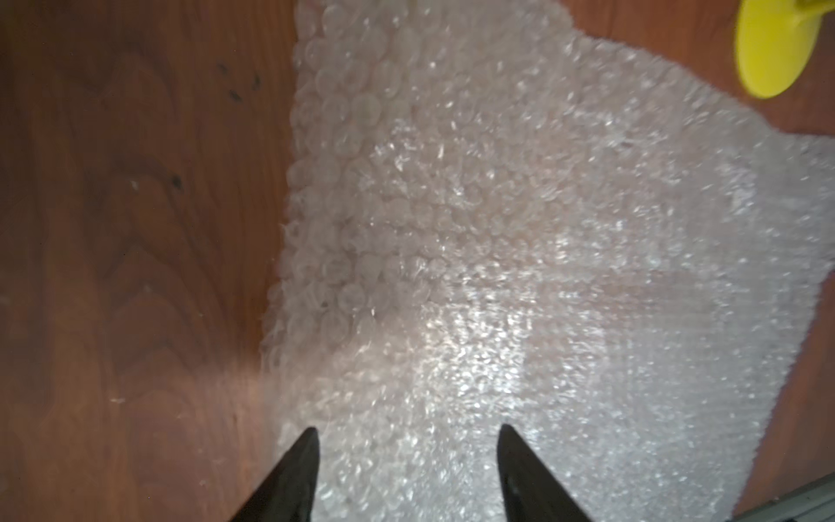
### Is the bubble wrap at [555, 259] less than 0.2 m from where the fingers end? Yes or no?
yes

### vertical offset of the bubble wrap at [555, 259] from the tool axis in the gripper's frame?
up: 0.028 m

